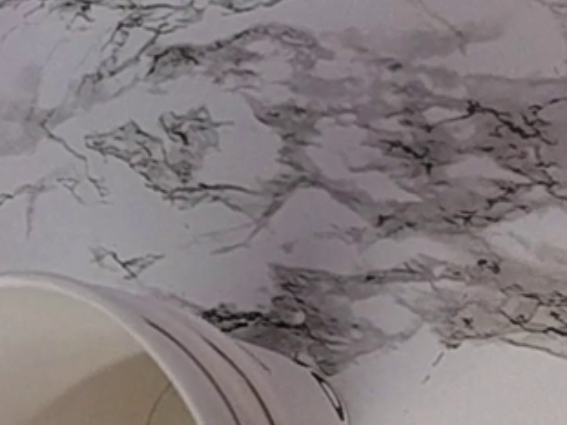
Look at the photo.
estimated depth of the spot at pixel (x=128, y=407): 16.3 centimeters.
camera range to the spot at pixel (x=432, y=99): 23.9 centimeters.
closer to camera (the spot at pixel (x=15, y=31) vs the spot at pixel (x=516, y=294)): The spot at pixel (x=516, y=294).
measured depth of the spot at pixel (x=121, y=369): 15.7 centimeters.
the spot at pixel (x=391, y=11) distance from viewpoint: 25.3 centimeters.
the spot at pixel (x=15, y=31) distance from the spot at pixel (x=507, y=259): 28.4 centimeters.
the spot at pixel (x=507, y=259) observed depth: 21.6 centimeters.
